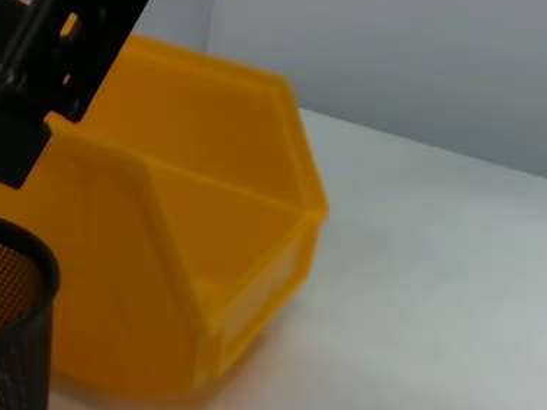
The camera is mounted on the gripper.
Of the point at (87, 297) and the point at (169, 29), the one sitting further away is the point at (169, 29).
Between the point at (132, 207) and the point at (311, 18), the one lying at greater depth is the point at (311, 18).
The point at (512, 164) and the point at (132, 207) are 58.1 centimeters apart.
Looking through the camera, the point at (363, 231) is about 57.8 centimeters away.
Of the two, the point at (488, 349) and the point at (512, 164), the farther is the point at (512, 164).
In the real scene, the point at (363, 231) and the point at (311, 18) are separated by 30.0 centimeters, point to point.
